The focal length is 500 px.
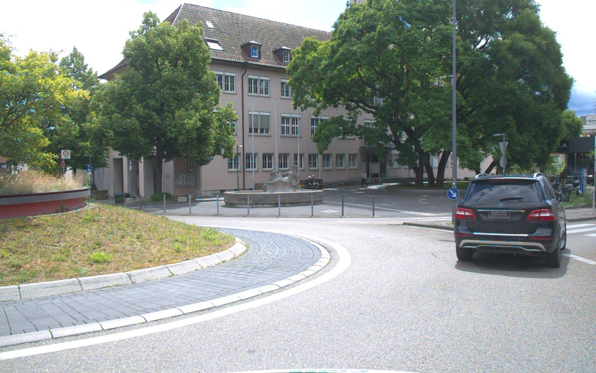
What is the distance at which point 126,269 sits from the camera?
8135 millimetres

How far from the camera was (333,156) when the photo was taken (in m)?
54.2

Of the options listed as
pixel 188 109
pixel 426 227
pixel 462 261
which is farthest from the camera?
pixel 188 109

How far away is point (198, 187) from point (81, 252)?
1454 inches

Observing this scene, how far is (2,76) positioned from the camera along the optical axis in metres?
8.79

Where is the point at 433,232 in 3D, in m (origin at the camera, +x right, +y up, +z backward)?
(4.25, -1.52, -16.31)

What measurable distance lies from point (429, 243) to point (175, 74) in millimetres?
23696

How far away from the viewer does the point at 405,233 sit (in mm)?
16058

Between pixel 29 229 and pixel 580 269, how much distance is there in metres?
9.92

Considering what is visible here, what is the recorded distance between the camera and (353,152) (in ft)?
184

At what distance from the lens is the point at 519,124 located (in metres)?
36.9

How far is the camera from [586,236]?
48.4ft

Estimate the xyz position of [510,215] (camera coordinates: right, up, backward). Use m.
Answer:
(3.82, -0.56, -9.24)

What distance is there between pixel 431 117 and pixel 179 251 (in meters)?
26.9

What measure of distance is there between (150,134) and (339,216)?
15.7 metres

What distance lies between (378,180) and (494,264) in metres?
44.0

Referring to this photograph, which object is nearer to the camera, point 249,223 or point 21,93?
point 21,93

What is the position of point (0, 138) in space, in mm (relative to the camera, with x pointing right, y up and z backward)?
(-5373, 769, -8913)

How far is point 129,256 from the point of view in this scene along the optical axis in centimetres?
869

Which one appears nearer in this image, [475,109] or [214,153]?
[475,109]

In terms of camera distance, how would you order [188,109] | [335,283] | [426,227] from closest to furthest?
[335,283] → [426,227] → [188,109]

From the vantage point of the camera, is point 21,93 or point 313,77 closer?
point 21,93

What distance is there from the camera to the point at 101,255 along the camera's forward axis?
8.25m
